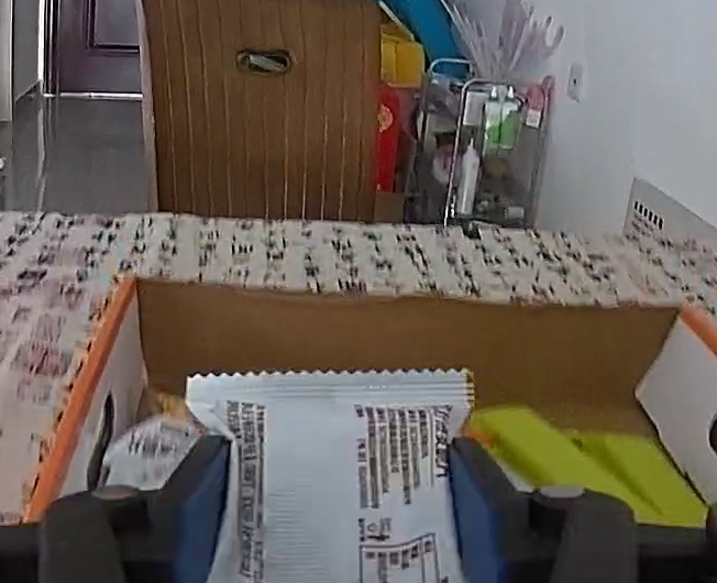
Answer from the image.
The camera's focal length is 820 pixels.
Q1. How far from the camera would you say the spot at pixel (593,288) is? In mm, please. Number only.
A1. 672

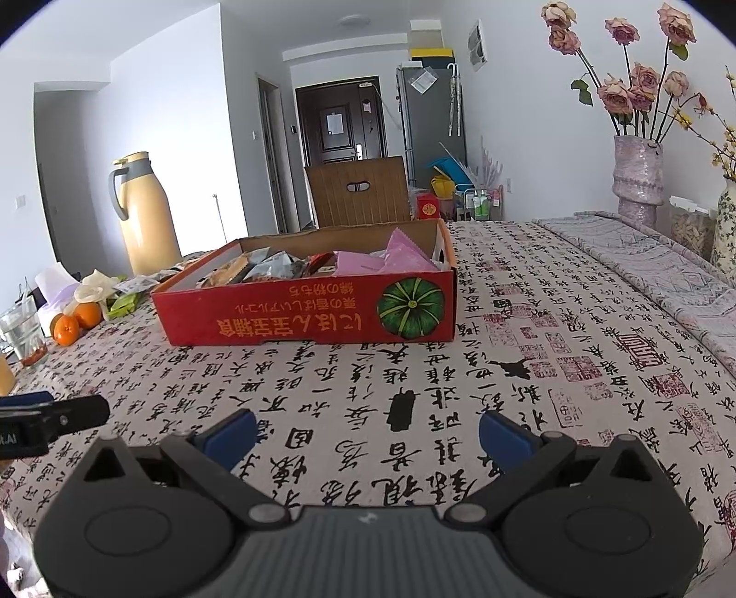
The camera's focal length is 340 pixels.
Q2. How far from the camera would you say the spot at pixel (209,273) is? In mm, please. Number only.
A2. 442

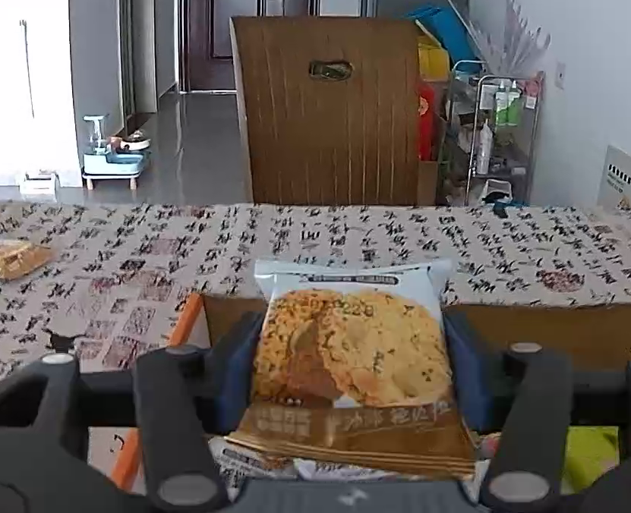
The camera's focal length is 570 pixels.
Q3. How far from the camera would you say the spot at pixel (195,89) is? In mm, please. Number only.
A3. 4374

